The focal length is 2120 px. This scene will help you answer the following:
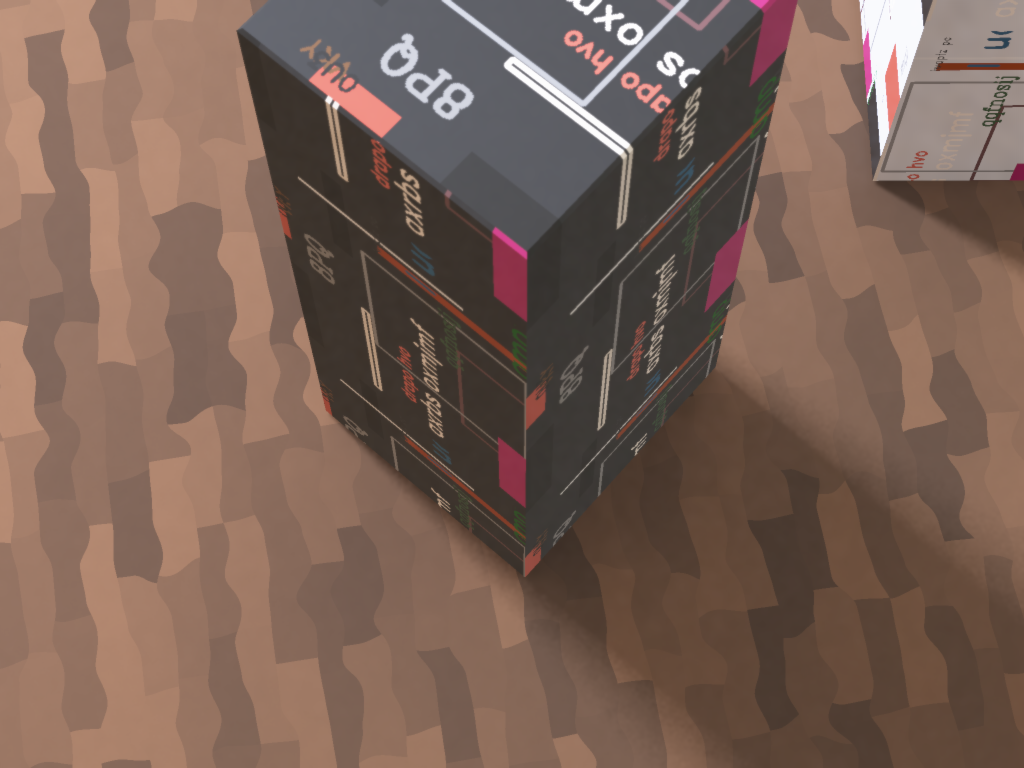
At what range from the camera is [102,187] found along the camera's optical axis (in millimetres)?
575

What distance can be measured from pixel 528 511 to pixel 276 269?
0.119 m

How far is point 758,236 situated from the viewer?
569mm

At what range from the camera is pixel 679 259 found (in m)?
0.446

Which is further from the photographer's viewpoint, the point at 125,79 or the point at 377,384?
the point at 125,79

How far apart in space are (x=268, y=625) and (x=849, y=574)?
14.6 centimetres

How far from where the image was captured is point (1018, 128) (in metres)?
0.547

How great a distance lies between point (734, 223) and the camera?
46.5 cm

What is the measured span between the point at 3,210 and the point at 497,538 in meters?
0.166

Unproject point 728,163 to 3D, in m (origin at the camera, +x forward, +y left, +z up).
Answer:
(0.426, -0.044, 0.044)

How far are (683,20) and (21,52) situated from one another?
10.78 inches

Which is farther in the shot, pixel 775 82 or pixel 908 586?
pixel 908 586

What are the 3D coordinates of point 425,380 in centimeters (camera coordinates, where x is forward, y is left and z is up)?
(46.1, 1.9, 0.1)

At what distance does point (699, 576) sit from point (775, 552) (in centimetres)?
2.0

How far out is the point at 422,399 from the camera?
474 mm

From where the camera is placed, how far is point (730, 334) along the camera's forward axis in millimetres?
558

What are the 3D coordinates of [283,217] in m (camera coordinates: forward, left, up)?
(0.444, 0.048, 0.035)

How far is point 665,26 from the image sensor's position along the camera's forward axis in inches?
14.78

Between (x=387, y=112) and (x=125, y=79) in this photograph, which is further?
(x=125, y=79)

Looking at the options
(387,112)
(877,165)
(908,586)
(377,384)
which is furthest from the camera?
(877,165)

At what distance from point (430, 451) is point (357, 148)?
0.139m

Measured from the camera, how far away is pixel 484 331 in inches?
15.96

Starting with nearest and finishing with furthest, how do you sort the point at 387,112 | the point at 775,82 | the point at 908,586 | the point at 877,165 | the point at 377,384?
the point at 387,112 → the point at 775,82 → the point at 377,384 → the point at 908,586 → the point at 877,165
